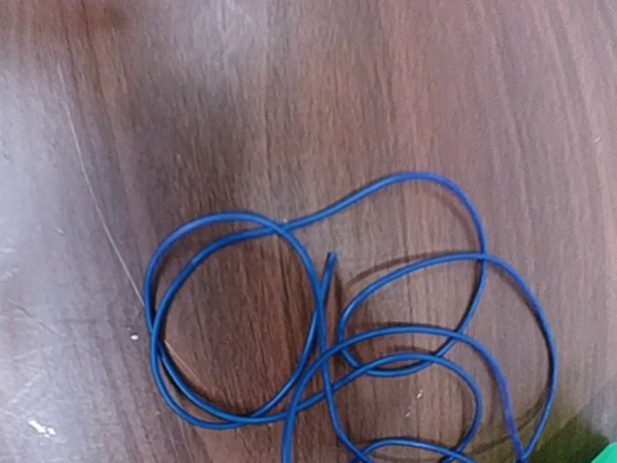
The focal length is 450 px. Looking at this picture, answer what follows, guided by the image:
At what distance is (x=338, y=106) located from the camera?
126 mm

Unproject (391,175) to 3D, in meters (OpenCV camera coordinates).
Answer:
(0.024, -0.016, 0.128)

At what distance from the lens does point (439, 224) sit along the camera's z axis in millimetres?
132

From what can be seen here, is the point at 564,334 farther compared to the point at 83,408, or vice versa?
the point at 564,334

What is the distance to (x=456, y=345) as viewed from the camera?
13.2 centimetres

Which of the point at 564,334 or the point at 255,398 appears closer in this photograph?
the point at 255,398

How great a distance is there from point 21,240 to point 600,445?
0.226 metres

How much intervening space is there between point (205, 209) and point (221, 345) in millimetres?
37

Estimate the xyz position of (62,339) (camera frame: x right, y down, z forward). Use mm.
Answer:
(-69, 30, 110)

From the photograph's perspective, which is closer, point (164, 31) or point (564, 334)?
point (164, 31)

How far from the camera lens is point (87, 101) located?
0.112 meters

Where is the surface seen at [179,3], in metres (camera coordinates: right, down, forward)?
(-0.037, -0.068, 0.118)

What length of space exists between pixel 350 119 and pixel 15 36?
106 millimetres

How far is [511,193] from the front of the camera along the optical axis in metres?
0.137

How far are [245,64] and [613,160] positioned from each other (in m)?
0.142

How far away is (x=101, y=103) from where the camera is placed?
0.371 feet

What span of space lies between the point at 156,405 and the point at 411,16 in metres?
0.142

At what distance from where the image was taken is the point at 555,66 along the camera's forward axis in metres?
0.143

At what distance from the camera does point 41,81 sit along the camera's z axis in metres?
0.109

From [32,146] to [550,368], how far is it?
7.22 inches

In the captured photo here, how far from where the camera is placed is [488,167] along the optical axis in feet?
0.444
